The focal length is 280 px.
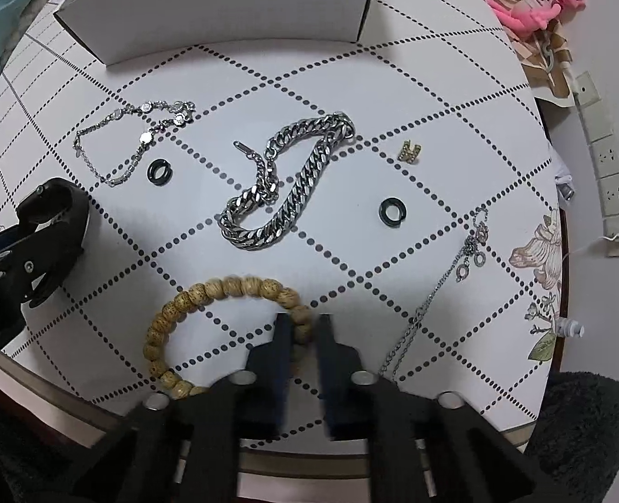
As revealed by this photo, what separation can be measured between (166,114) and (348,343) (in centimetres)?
15.8

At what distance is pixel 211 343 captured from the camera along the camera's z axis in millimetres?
127

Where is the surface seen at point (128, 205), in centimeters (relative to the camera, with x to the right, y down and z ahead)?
(-9.8, -2.5, 12.9)

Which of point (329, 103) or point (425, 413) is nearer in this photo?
point (425, 413)

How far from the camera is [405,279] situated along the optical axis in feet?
0.43

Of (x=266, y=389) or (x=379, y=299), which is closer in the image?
(x=266, y=389)

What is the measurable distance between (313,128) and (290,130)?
11 millimetres

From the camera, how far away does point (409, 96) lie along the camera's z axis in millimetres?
137

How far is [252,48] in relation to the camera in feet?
0.45

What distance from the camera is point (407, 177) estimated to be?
135 mm

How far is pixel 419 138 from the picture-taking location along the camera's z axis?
136mm

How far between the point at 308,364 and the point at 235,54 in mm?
178

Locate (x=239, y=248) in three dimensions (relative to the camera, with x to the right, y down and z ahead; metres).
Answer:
(-0.033, -0.001, 0.130)

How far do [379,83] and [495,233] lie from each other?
10.7 centimetres

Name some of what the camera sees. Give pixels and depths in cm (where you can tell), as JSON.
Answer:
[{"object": "thin necklace", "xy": [442, 283]}, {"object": "chunky silver chain", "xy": [291, 187]}, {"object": "small gold charm", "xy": [410, 152], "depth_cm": 12.8}, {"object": "wall power strip", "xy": [603, 159]}, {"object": "wooden bead bracelet", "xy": [194, 301]}, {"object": "pink plush toy", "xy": [530, 3]}]

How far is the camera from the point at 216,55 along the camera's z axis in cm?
13.5

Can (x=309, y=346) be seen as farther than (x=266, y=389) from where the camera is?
Yes

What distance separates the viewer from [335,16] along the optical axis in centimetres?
11.6
